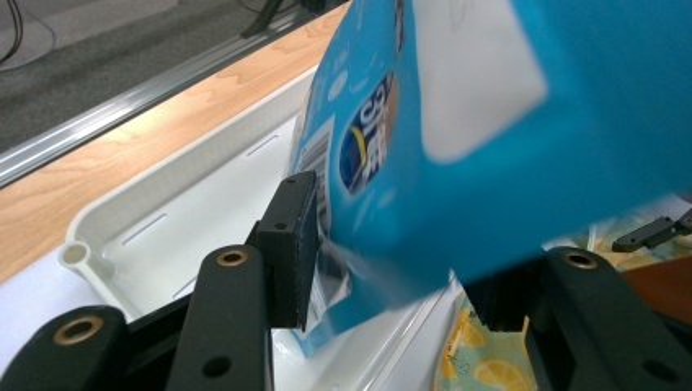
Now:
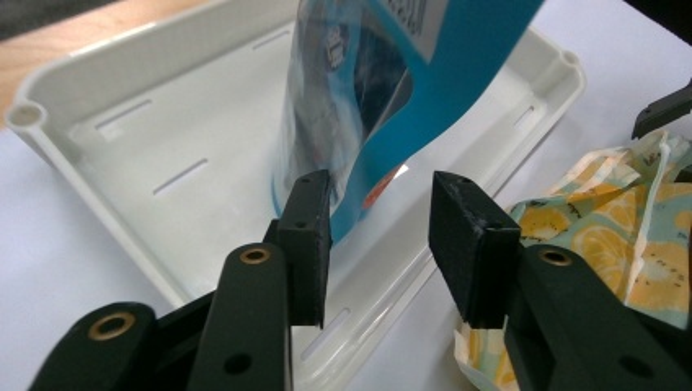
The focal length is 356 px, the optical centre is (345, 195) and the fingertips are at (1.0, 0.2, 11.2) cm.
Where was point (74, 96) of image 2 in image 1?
[107, 223]
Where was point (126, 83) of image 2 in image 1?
[146, 202]
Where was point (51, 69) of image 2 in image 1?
[92, 209]
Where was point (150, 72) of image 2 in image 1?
[165, 189]
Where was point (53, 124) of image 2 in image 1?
[93, 254]
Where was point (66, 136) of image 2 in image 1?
[101, 257]
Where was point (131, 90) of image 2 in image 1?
[150, 207]
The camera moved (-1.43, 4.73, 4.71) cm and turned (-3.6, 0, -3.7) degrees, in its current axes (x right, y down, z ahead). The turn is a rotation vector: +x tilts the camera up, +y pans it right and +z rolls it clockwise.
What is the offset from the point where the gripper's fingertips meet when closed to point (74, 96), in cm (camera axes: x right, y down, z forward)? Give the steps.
Match in image 1: (107, 223)
Lens distortion: small
Corrected for the turn = (107, 223) rotated by (3.6, 0, 3.7) degrees = (107, 185)
Shift in y = 185 - 96 = 89 px
Pixels from centre = 185 - 195 = -10 px
Depth = (focal length * move down - pixels from centre * move ahead) / shift = (356 * 4.73 - (-10) * 4.71) / 89 = (1683.88 - (-47.1)) / 89 = 1730.98 / 89 = 19.4 cm
Right of the camera ≈ -15.0 cm
Down from the camera ≈ -5.5 cm
From the fingertips = (right, down, depth) - fingertips = (-15.0, -5.5, 19.4) - (1.0, 0.2, 11.2) = (-16.0, -5.7, 8.2) cm
Between the fingers? no
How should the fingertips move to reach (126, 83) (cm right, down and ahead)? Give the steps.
Match in image 1: (146, 202)
Lens distortion: small
Corrected for the turn = (146, 202) rotated by (3.6, 0, 3.7) degrees = (146, 167)
Shift in y = 167 - 83 = 84 px
Pixels from centre = 167 - 195 = -28 px
Depth = (focal length * move down - pixels from centre * move ahead) / shift = (356 * 4.73 - (-28) * 4.71) / 84 = (1683.88 - (-131.88)) / 84 = 1815.76 / 84 = 21.6 cm
Right of the camera ≈ -13.5 cm
Down from the camera ≈ -6.9 cm
From the fingertips = (right, down, depth) - fingertips = (-13.5, -6.9, 21.6) - (1.0, 0.2, 11.2) = (-14.5, -7.1, 10.4) cm
Between the fingers? no
